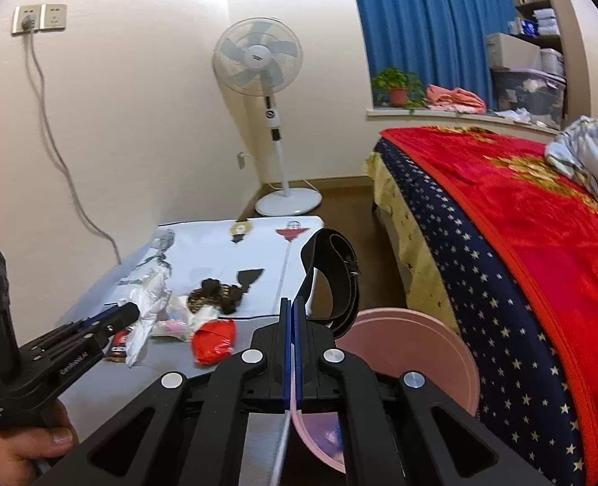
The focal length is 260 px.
the surface at column 437, row 69 distance to camera: 1559 mm.
more distant: the surface at column 430, row 90 or the surface at column 446, row 217: The surface at column 430, row 90.
closest to lens, the surface at column 135, row 372 or the surface at column 445, row 51: The surface at column 135, row 372.
the surface at column 161, row 62 depth value: 634 mm.
the surface at column 329, row 408 distance to camera: 68 mm.
spatial distance the surface at column 135, row 372 to the surface at column 446, row 217: 563 mm.
estimated 3D distance, the surface at column 161, row 62 to the surface at column 329, row 408: 1007 mm.
